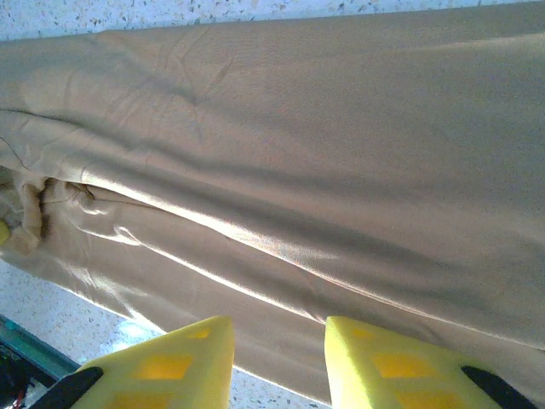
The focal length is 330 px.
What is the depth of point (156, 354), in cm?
7.1
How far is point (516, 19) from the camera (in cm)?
11.3
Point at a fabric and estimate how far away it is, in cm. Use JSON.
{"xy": [278, 176], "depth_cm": 17.3}
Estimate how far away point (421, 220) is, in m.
0.146
